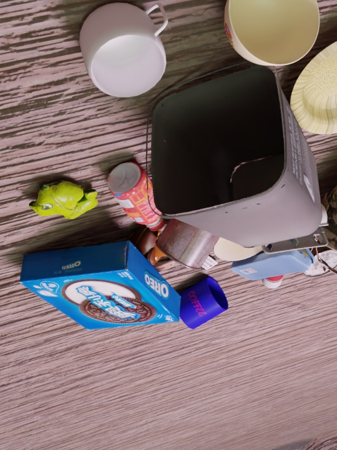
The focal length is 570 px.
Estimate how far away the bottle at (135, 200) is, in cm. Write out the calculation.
Edge pixels: (123, 162), (154, 231)
Real span ≈ 12.0 cm
Span in the image = √((154 - 123)² + (231 - 162)²) = 76 px
Distance from the camera = focal length · real span / span in the image = 570 · 12.0 / 76 = 90.0 cm
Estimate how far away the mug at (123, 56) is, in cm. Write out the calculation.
Edge pixels: (123, 2), (123, 98)
Real span ≈ 11.2 cm
Span in the image = 98 - 2 = 96 px
Distance from the camera = focal length · real span / span in the image = 570 · 11.2 / 96 = 66.5 cm
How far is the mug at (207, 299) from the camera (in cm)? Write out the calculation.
Edge pixels: (180, 316), (223, 290)
Real span ≈ 10.6 cm
Span in the image = √((223 - 180)² + (316 - 290)²) = 50 px
Distance from the camera = focal length · real span / span in the image = 570 · 10.6 / 50 = 120.8 cm
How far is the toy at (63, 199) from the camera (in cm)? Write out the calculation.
Edge pixels: (37, 196), (98, 203)
Real span ≈ 9.3 cm
Span in the image = √((98 - 37)² + (203 - 196)²) = 61 px
Distance from the camera = focal length · real span / span in the image = 570 · 9.3 / 61 = 86.9 cm
